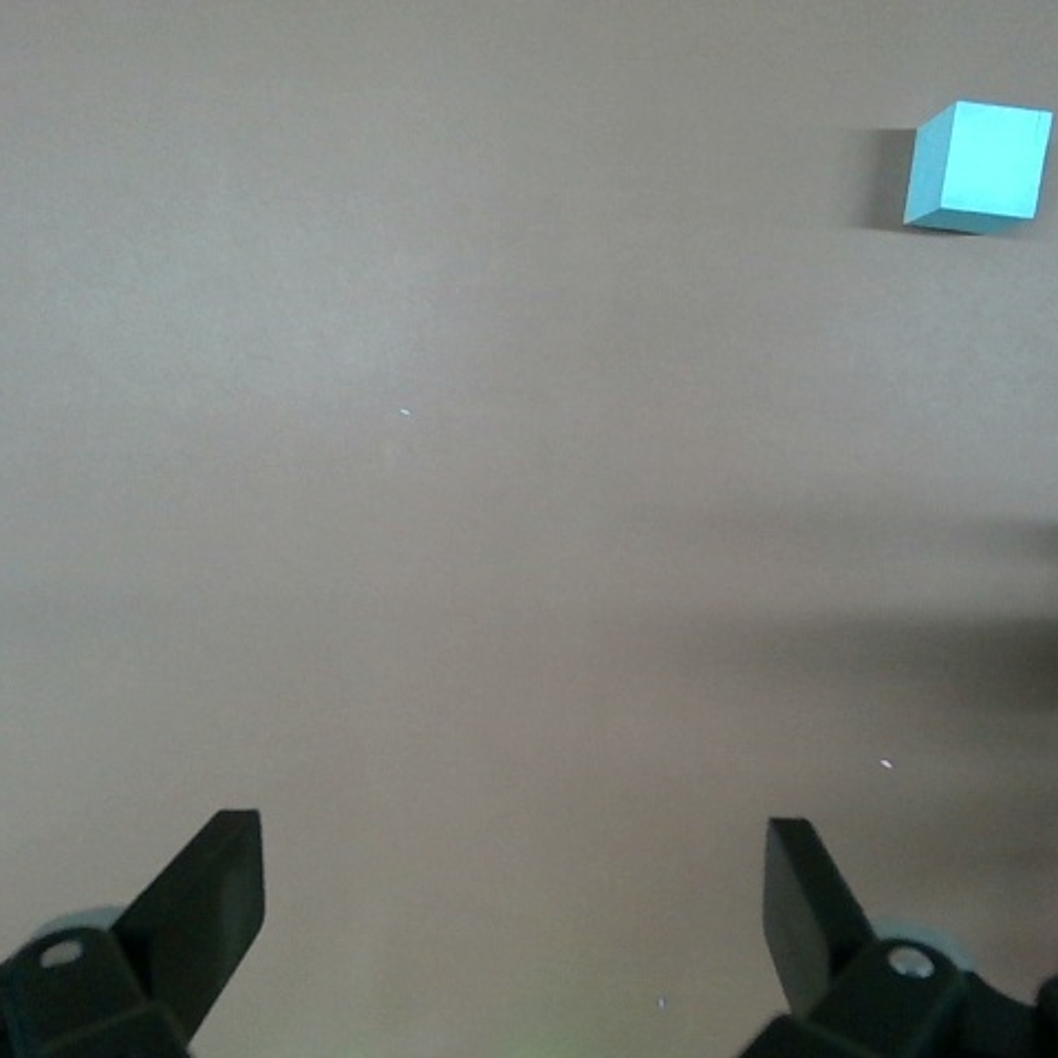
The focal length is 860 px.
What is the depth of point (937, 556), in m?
0.615
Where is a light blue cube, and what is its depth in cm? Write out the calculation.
Pixel: (981, 155)
Edges: (912, 159), (1041, 177)
Size in the image = sqrt((1041 - 912)^2 + (177 - 159)^2) = 130 px
True size: about 8.0 cm
Distance from the camera = focal length * true size / size in the image = 860 * 8.0 / 130 = 52.9 cm
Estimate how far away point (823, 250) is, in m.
0.577
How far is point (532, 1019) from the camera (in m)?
0.672
